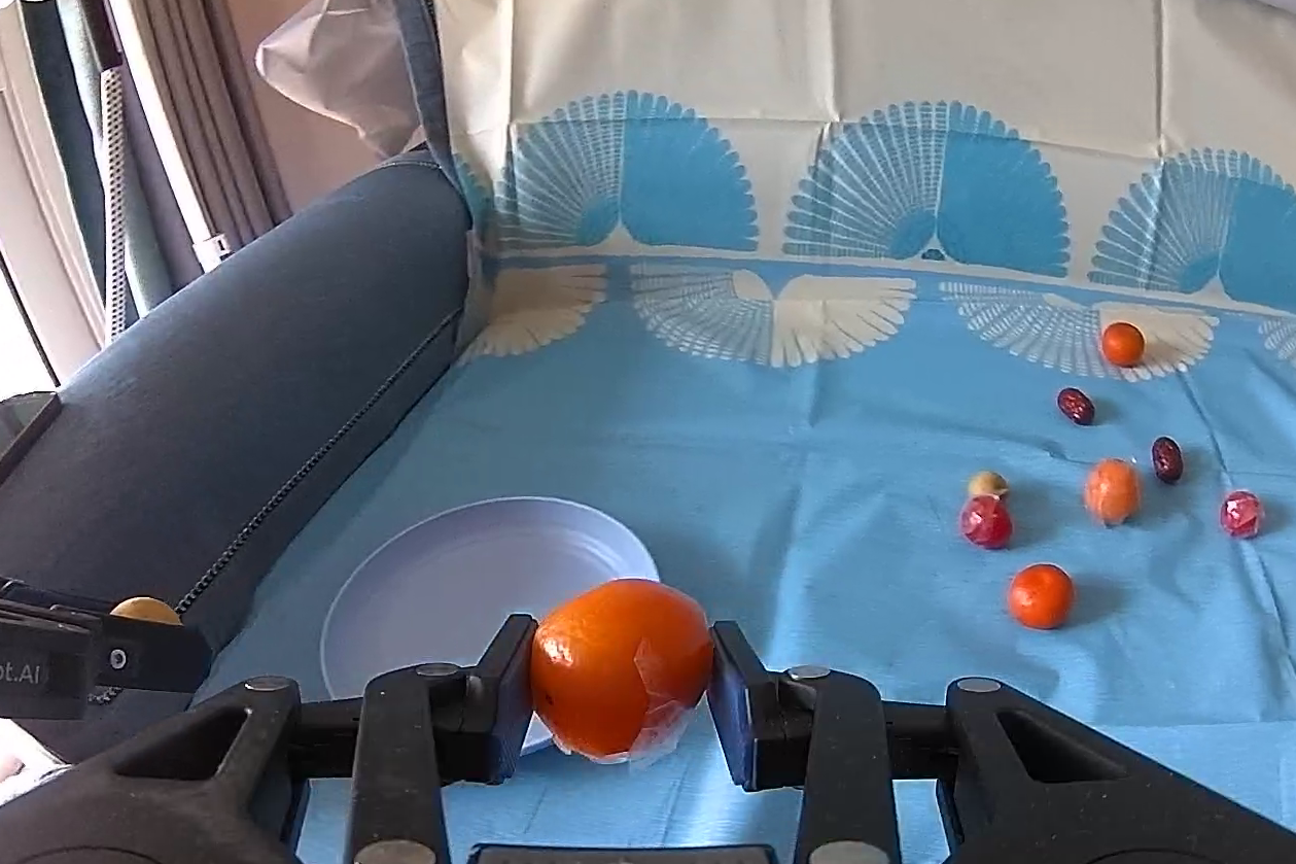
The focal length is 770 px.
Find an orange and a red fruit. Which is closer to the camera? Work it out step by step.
Orange: pixel (622, 656), depth ≈ 12.1 cm
Red fruit: pixel (982, 521), depth ≈ 41.9 cm
Comparison: 12.1 < 41.9
Closer to the camera: orange
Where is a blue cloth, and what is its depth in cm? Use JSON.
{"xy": [799, 493], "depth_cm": 49.8}
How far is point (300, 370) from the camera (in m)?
0.55
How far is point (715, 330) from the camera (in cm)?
68.0
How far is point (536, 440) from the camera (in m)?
0.59
